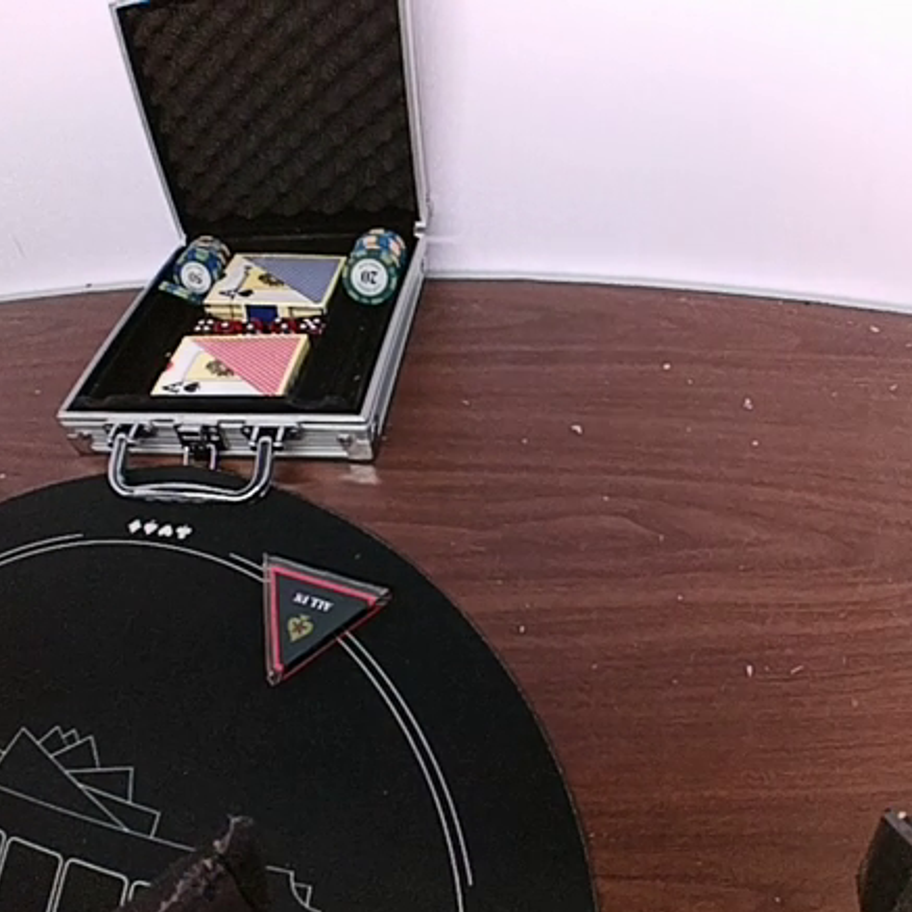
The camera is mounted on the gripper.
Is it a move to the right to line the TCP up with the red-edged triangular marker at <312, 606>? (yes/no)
No.
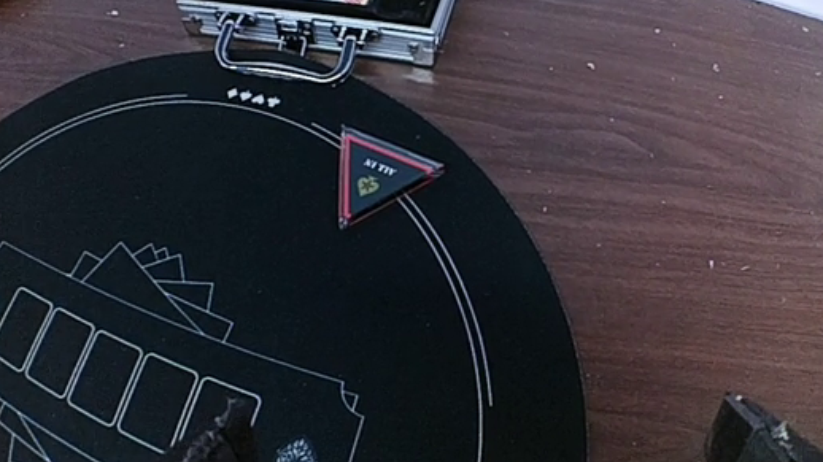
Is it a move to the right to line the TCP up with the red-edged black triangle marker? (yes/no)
No.
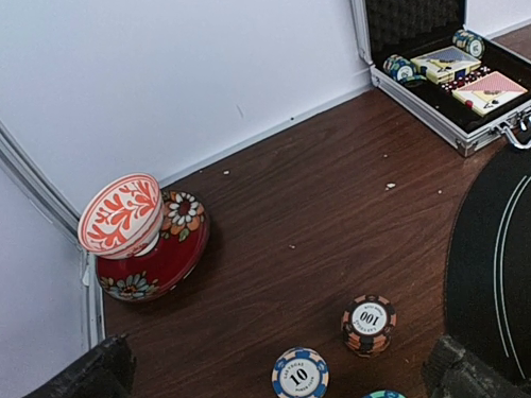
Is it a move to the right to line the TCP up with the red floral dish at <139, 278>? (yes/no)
No.
